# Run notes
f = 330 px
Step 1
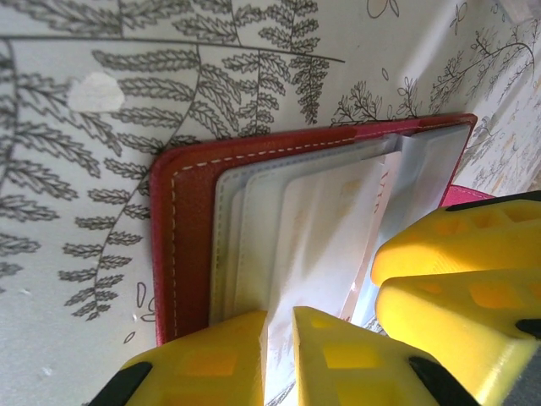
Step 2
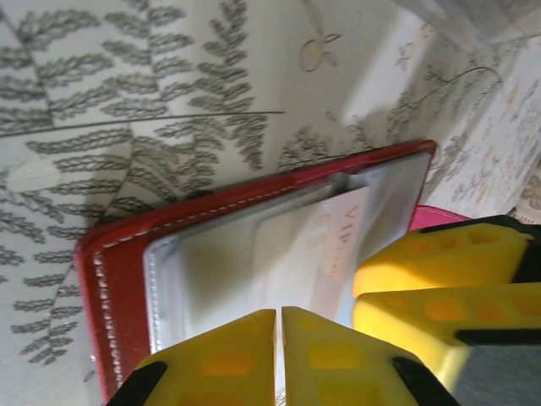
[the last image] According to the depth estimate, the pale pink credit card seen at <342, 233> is 0.13 m from the camera.
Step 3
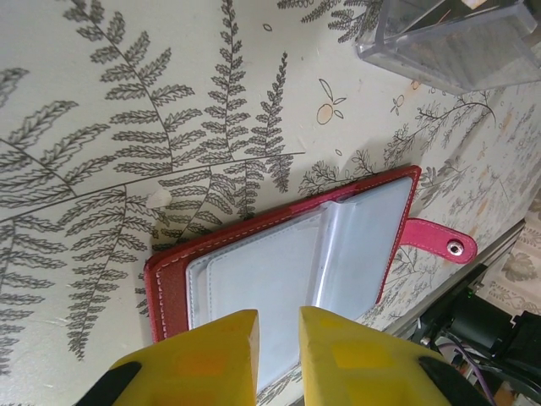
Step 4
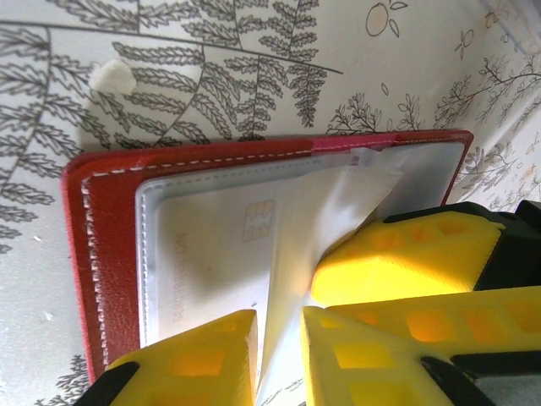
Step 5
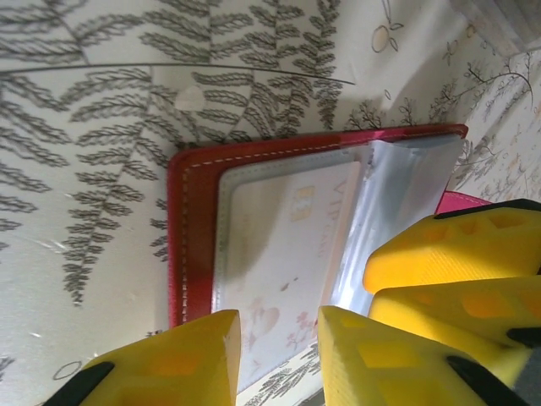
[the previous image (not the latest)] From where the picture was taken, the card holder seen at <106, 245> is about 0.07 m away.
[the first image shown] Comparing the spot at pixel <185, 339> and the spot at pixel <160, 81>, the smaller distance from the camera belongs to the spot at pixel <160, 81>.
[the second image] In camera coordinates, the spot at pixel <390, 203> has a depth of 0.14 m.
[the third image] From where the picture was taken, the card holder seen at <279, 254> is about 0.13 m away.
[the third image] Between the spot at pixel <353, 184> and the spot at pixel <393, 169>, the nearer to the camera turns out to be the spot at pixel <353, 184>.
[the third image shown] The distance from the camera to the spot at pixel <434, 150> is 0.20 m.
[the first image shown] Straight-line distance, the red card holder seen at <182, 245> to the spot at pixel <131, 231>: 0.01 m.
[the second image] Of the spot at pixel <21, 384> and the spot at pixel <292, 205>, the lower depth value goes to the spot at pixel <21, 384>.
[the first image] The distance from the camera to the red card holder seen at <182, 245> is 0.07 m.
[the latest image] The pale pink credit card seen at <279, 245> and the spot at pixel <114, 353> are 0.05 m apart.
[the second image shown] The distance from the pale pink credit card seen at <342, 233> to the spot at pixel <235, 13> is 0.08 m.
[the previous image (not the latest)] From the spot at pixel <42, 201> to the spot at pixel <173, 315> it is 0.04 m.
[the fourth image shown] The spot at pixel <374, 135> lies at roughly 0.11 m from the camera.
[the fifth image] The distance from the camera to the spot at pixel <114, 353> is 0.07 m.
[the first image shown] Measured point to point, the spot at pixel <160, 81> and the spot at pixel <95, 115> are 0.01 m apart.
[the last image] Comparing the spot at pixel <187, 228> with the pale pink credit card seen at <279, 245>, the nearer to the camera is the spot at pixel <187, 228>.
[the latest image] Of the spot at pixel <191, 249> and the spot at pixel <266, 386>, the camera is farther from the spot at pixel <266, 386>.
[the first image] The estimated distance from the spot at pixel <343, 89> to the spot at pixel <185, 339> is 0.07 m.
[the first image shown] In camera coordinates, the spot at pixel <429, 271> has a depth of 0.11 m.
